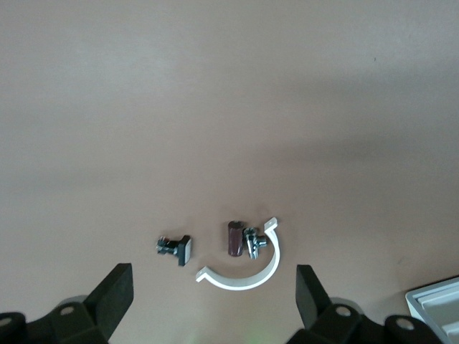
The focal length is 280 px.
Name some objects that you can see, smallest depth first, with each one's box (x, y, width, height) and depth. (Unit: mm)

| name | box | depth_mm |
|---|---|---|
| dark brown cylinder | [228, 221, 16, 36] | 502 |
| silver metal connector | [243, 227, 25, 32] | 514 |
| white plastic tray | [406, 277, 53, 67] | 542 |
| white curved plastic piece | [196, 217, 84, 74] | 553 |

